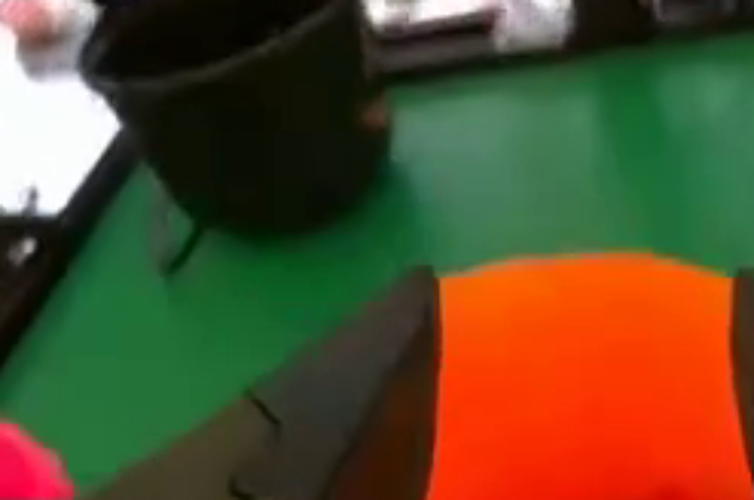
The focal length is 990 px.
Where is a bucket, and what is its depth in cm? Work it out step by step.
Location: (236, 114)
Edges: (133, 128), (370, 69)
Size in the image = √((370 - 133)² + (128 - 69)²) = 244 px
True size ≈ 13.6 cm
Depth = focal length · true size / size in the image = 990 · 13.6 / 244 = 55.2 cm
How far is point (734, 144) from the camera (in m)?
0.575
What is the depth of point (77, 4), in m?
3.335
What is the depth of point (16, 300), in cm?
61.1
